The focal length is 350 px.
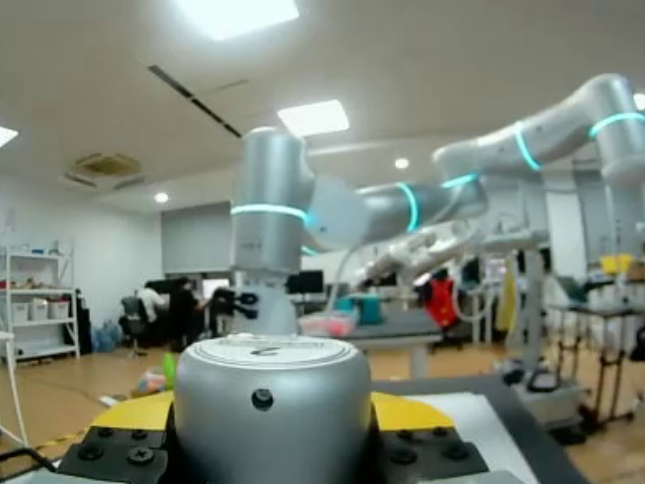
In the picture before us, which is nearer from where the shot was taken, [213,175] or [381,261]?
[381,261]

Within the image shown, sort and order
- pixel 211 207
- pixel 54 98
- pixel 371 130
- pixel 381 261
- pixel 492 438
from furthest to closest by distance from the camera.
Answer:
pixel 211 207
pixel 371 130
pixel 54 98
pixel 381 261
pixel 492 438

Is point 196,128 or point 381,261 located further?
point 196,128

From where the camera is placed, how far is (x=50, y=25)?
55.68 inches

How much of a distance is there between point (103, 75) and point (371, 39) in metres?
2.041

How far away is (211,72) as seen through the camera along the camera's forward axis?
95.25 inches

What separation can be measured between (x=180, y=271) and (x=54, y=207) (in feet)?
7.536

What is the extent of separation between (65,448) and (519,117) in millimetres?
5013

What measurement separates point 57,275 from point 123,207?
64.70 inches

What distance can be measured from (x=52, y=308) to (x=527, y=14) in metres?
5.981

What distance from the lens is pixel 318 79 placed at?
2.714 meters

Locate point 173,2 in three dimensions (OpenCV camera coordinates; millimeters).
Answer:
(-837, -1447, 1610)

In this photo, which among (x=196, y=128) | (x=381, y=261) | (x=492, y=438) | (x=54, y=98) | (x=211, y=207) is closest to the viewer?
(x=492, y=438)

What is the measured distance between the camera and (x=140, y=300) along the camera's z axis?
484.3 centimetres

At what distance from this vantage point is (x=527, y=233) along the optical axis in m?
1.843

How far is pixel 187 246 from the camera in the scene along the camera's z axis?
5.365 metres

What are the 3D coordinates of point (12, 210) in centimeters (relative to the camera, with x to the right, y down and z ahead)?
(-414.8, -45.0, 338.1)

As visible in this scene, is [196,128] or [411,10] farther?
[196,128]

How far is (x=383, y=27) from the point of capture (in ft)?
6.877

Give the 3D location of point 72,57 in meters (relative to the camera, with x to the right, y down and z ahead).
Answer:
(-1.734, -1.349, 1.786)

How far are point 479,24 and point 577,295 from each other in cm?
195.1

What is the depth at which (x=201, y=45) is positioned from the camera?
2084 mm

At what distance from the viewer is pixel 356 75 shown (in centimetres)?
269.3
